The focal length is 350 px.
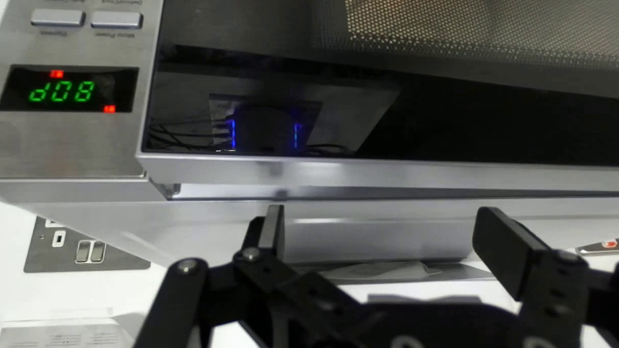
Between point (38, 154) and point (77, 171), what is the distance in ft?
0.059

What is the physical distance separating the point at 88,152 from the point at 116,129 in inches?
0.57

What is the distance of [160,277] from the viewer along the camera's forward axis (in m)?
0.426

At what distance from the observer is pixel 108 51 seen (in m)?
0.164

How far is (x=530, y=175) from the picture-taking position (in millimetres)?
158

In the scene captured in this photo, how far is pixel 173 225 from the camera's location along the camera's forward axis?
7.98 inches

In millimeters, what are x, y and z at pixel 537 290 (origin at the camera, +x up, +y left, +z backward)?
(-30, -60, -91)

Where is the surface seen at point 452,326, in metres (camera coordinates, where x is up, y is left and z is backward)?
(-0.035, -0.033, -0.080)

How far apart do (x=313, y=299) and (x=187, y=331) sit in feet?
0.101

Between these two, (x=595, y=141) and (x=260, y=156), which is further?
(x=595, y=141)

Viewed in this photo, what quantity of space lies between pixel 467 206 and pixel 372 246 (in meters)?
0.112

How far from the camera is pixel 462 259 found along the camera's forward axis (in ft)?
1.270

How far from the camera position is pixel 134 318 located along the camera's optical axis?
0.408 meters

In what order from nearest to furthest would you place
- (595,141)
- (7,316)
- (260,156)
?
1. (260,156)
2. (595,141)
3. (7,316)

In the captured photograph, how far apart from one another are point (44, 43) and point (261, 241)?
0.461 ft

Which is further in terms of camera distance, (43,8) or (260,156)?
(43,8)

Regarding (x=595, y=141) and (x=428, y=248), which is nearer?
(x=595, y=141)

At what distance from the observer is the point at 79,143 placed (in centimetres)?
14.8

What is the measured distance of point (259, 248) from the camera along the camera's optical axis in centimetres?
12.0

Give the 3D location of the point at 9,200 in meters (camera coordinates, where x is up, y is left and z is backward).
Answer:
(-0.012, 0.132, -0.154)

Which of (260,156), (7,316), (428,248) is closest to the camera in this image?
(260,156)

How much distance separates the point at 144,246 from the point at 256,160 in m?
0.157

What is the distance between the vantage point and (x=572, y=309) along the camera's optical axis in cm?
8.3
